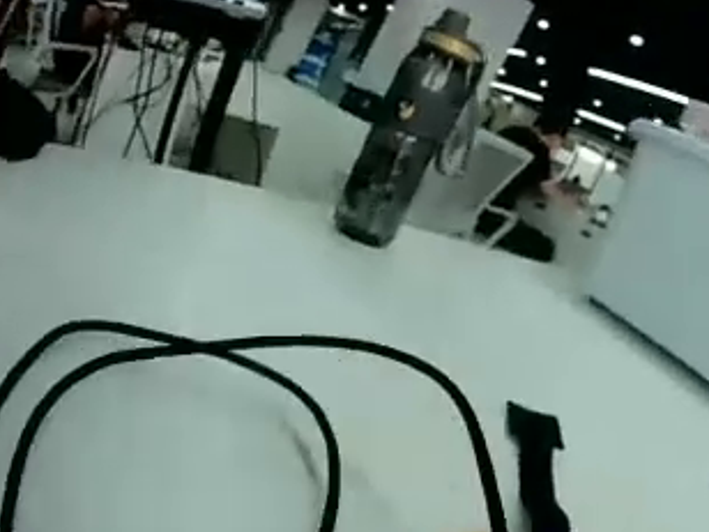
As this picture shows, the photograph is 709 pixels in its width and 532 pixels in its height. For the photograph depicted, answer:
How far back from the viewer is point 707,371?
0.475m

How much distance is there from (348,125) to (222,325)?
6.475 feet

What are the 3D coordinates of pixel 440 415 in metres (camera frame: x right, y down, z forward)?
(0.045, 0.081, 0.253)

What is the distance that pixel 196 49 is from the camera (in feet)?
4.813

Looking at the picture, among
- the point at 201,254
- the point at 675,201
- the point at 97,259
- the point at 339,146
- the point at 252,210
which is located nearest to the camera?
the point at 97,259

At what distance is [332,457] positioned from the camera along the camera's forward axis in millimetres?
191

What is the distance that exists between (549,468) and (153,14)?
67.2cm

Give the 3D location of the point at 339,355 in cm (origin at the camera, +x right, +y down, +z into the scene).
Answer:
(-1.0, 5.1, 27.8)

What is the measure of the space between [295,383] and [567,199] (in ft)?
9.536

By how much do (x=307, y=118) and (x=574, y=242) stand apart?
1608 mm

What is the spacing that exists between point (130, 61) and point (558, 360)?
1.776 m

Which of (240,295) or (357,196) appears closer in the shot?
(240,295)

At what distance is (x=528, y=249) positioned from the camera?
269.3 cm

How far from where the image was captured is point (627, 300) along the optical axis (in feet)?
1.966

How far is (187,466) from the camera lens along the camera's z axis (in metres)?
0.164

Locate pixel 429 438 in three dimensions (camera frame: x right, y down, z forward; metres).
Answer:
(0.035, 0.086, 0.230)

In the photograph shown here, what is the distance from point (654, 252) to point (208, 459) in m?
0.609

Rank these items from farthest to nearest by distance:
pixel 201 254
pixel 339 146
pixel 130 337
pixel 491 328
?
pixel 339 146, pixel 491 328, pixel 201 254, pixel 130 337

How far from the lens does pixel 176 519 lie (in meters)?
0.140

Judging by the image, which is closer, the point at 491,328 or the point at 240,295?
the point at 240,295

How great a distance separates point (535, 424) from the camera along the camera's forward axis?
0.266m

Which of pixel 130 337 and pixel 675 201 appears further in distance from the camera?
pixel 675 201

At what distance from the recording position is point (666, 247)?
21.48 inches
